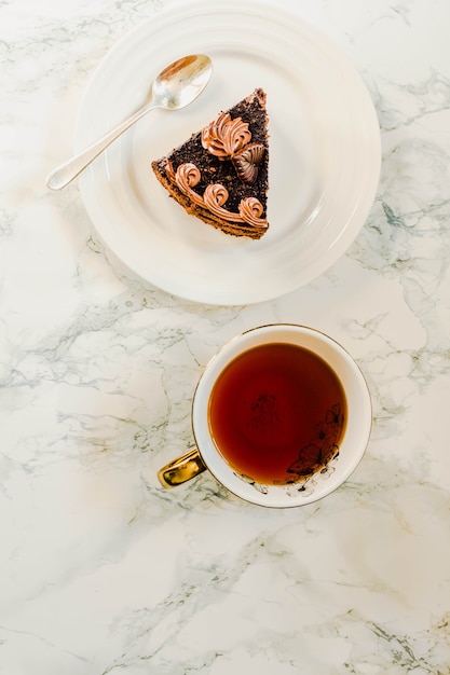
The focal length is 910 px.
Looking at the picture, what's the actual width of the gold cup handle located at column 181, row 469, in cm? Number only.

1.5

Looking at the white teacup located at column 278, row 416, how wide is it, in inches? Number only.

4.3

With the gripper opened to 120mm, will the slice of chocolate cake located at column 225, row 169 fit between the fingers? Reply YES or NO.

YES

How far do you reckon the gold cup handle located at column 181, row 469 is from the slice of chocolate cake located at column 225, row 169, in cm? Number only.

18.7

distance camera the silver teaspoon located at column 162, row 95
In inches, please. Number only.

22.1

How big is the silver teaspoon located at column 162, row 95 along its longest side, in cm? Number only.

12.7

